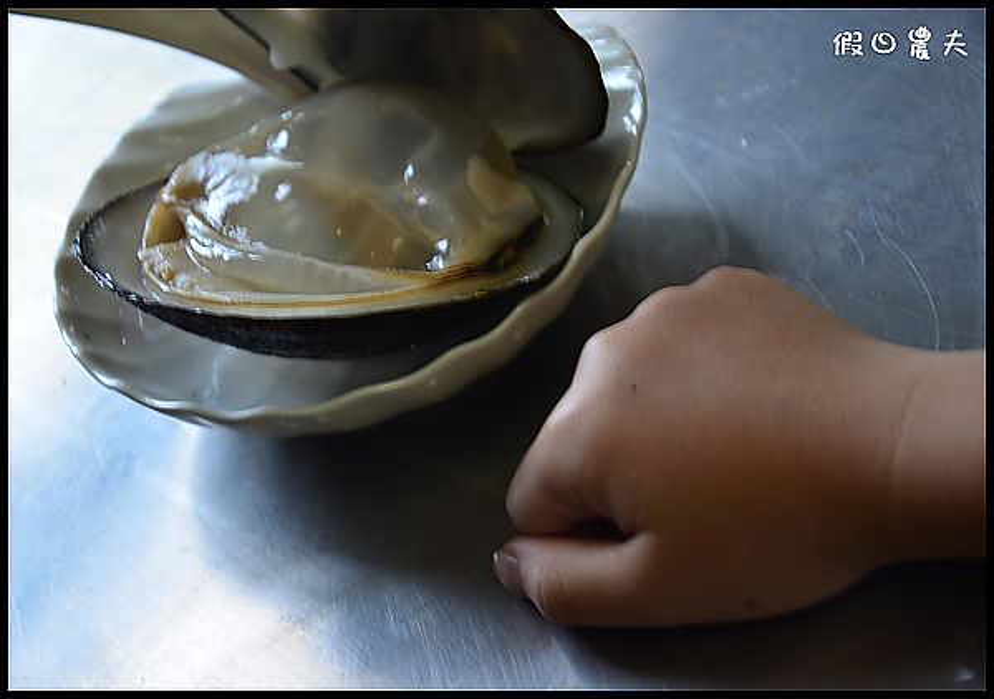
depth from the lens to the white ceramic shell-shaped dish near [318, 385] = 44.7 centimeters
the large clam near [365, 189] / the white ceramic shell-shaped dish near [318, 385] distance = 4.7 centimeters
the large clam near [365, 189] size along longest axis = 12.0 centimeters
